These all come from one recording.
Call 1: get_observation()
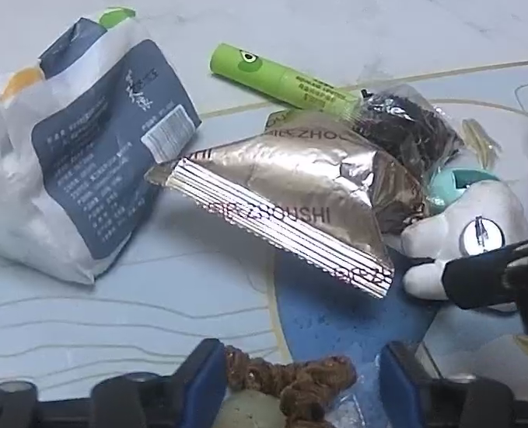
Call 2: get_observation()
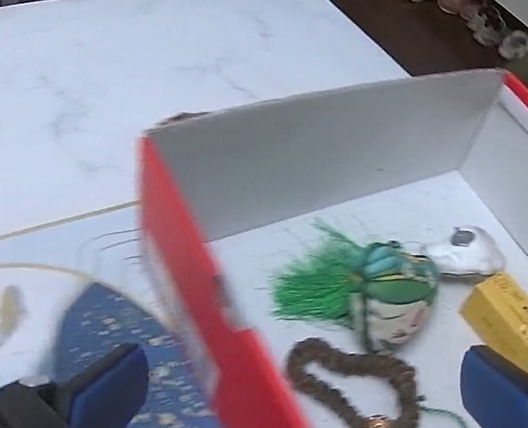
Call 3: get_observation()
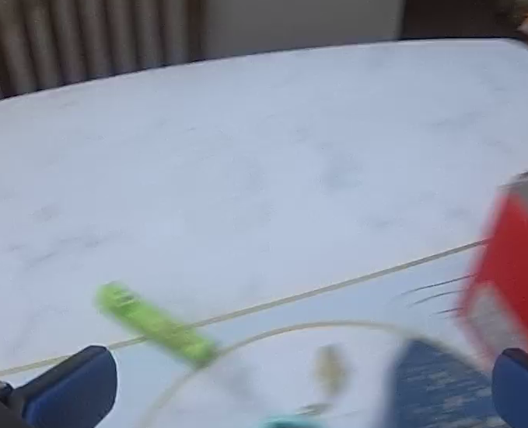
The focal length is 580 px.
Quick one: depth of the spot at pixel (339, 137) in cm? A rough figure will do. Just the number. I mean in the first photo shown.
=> 21
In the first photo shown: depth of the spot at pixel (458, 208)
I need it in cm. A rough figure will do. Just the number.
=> 22
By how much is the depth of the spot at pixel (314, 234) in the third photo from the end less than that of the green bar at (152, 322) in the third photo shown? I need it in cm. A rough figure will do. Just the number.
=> 13
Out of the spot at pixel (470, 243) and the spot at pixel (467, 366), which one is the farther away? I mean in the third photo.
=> spot at pixel (470, 243)
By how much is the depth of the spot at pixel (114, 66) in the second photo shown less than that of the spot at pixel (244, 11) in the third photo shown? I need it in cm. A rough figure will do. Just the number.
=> 77
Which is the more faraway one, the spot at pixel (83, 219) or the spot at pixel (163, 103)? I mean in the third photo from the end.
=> spot at pixel (163, 103)
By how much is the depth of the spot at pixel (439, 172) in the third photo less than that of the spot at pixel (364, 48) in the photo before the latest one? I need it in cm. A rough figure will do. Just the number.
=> 13
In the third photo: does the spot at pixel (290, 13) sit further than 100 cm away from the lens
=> yes
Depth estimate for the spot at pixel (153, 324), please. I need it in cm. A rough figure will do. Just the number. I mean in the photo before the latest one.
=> 34
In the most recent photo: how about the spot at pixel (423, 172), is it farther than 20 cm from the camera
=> yes
